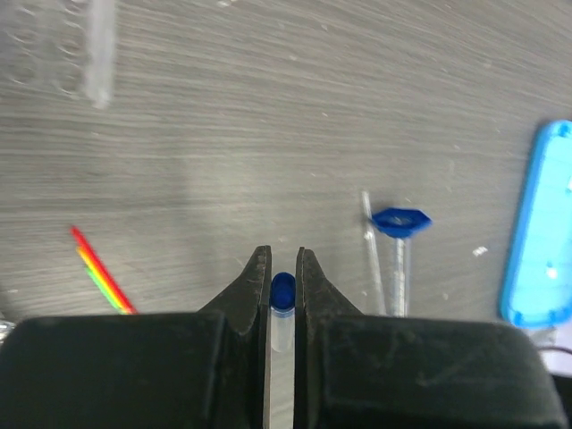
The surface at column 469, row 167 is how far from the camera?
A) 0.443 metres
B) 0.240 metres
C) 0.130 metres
A

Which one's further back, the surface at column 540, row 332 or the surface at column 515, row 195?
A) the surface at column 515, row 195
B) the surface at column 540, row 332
B

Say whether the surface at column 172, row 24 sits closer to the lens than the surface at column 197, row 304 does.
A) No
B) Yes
B

